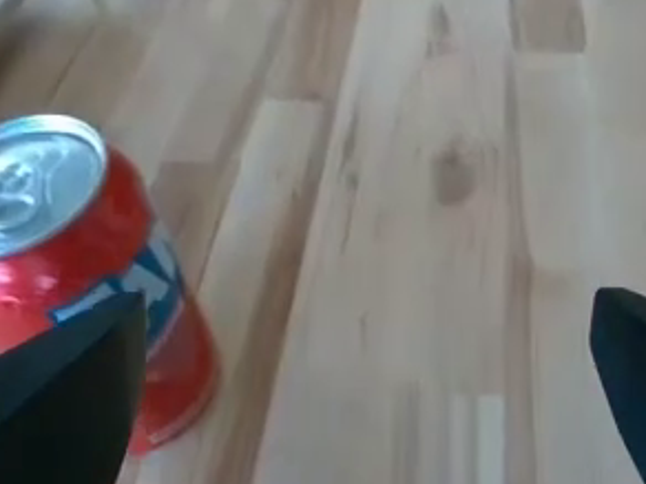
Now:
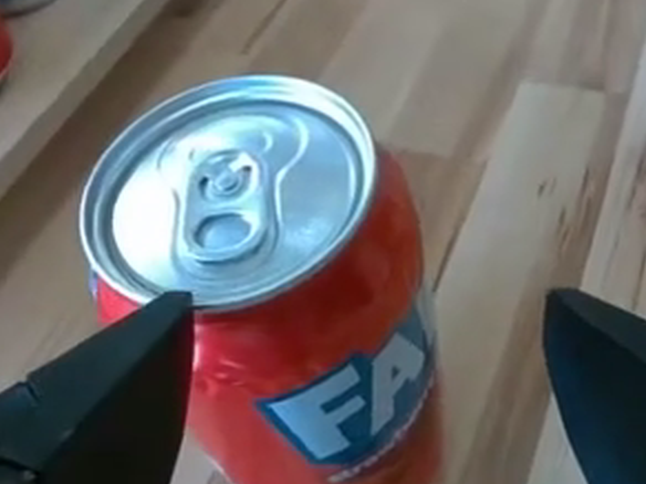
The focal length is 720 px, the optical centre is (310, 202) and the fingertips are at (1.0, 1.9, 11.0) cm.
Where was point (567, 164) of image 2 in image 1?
[296, 155]
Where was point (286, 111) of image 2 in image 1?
[52, 136]
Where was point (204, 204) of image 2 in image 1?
[0, 197]
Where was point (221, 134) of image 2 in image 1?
[9, 156]
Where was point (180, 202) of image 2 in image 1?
out of view
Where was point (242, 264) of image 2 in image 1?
[25, 227]
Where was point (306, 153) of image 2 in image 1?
[65, 159]
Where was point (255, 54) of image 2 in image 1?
[55, 103]
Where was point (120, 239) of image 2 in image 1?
out of view
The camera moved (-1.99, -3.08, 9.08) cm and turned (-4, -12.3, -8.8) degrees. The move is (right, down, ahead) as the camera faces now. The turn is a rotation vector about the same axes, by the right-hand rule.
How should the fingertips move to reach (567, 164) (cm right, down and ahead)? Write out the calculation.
In image 1: (296, 155)
Lens distortion: small
Without the rotation = (296, 155) rotated by (4, 12.3, 8.8) degrees = (464, 113)
Shift in x = 464 - 567 = -103 px
Pixels from centre = 464 - 310 = 154 px
Depth = (focal length * move right - pixels from centre * move ahead) / shift = (720 * (-1.99) - 154 * 9.08) / (-103) = (-1432.8 - 1398.32) / (-103) = -2831.12 / (-103) = 27.5 cm
Right of the camera = (x - centre x) * depth / focal length = (567 - 310) * 27.5 / 720 = 9.8 cm
Down from the camera = (y - centre y) * depth / focal length = (164 - 202) * 27.5 / 720 = -1.5 cm
Offset = (right, down, depth) - fingertips = (9.8, -1.5, 27.5) - (1.0, 1.9, 11.0) = (8.8, -3.4, 16.5) cm
Between the fingers? no
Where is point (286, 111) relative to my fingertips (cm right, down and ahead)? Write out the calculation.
In image 1: (52, 136)
Lens distortion: small
Without the rotation = (52, 136) rotated by (4, 12.3, 8.8) degrees = (230, 64)
Shift in x = 230 - 286 = -56 px
Pixels from centre = 230 - 310 = -80 px
Depth = (focal length * move right - pixels from centre * move ahead) / shift = (720 * (-1.99) - (-80) * 9.08) / (-56) = (-1432.8 - (-726.4)) / (-56) = -706.4 / (-56) = 12.6 cm
Right of the camera = (x - centre x) * depth / focal length = (286 - 310) * 12.6 / 720 = -0.4 cm
Down from the camera = (y - centre y) * depth / focal length = (111 - 202) * 12.6 / 720 = -1.6 cm
Offset = (right, down, depth) - fingertips = (-0.4, -1.6, 12.6) - (1.0, 1.9, 11.0) = (-1.4, -3.5, 1.6) cm
Between the fingers? no
